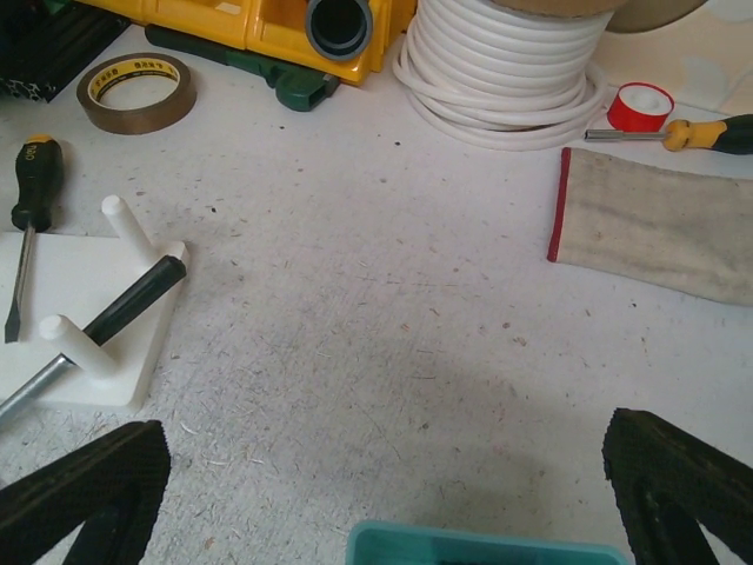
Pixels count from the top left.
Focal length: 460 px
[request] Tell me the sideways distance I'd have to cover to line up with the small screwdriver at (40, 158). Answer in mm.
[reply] It comes to 263 mm to the left.
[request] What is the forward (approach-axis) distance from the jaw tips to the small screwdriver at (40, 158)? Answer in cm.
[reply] It's 27.8 cm.
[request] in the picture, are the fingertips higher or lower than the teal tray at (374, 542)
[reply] In the picture, the fingertips appear higher than the teal tray at (374, 542).
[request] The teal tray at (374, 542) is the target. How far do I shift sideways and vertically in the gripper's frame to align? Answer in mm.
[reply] Go 1 mm to the left and 113 mm down.
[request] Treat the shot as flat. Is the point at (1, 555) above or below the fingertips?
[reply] In the shot, the point at (1, 555) is below the fingertips.
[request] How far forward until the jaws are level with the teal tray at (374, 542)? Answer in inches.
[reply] I'd say 2.0 in.
